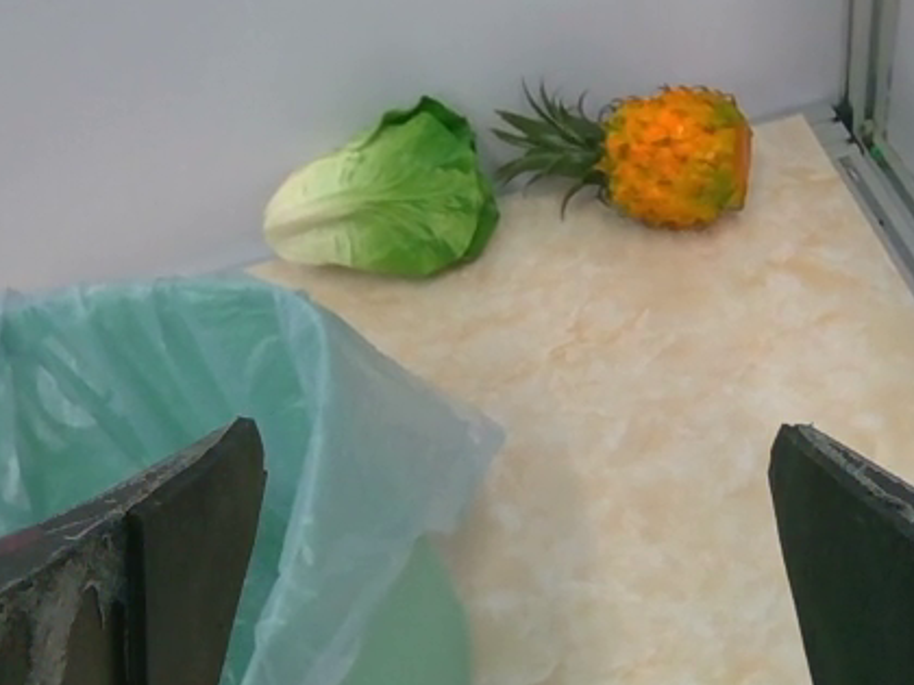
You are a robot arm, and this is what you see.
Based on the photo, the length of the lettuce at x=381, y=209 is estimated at 17.3 cm.
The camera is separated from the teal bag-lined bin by 41.0 cm.
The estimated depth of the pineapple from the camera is 64.9 cm.
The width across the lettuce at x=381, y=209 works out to 10.6 cm.
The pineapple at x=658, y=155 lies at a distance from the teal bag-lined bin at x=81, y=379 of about 39.5 cm.
